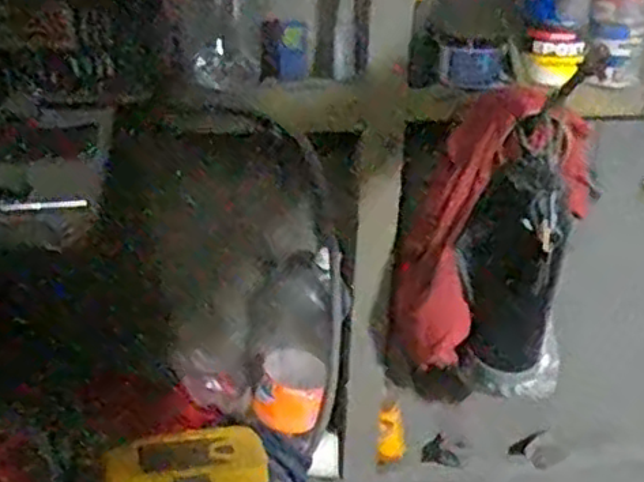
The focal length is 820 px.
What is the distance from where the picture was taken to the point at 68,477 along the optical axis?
918 mm

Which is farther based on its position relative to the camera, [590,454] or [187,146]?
[590,454]

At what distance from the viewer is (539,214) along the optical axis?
32.12 inches

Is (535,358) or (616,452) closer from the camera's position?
(535,358)

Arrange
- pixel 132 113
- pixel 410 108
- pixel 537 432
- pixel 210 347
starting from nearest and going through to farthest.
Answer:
1. pixel 132 113
2. pixel 410 108
3. pixel 210 347
4. pixel 537 432

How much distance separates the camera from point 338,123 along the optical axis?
92.7 cm

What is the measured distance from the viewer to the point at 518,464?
1.209m

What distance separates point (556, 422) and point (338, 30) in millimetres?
662

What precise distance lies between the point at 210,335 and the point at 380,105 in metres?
0.347

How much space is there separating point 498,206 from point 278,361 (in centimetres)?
36.8

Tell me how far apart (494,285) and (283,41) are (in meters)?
0.360

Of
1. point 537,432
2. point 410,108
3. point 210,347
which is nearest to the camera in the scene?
point 410,108

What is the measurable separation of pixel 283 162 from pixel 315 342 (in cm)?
28.7

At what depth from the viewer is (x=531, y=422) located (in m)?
1.185

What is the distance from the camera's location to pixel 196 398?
1034 mm

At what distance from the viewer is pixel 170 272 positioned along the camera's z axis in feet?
3.136

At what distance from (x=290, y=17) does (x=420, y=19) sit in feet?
0.458

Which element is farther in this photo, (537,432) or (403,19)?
(537,432)

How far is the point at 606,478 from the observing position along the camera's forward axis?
1.253 m

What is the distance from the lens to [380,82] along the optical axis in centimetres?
91.1

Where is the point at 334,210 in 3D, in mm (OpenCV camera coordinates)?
(14, -37, 969)

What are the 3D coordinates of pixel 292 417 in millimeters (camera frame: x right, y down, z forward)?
(-37, 219, 1041)

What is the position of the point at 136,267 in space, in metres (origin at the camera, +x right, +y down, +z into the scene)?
(-0.210, 0.029, 0.937)
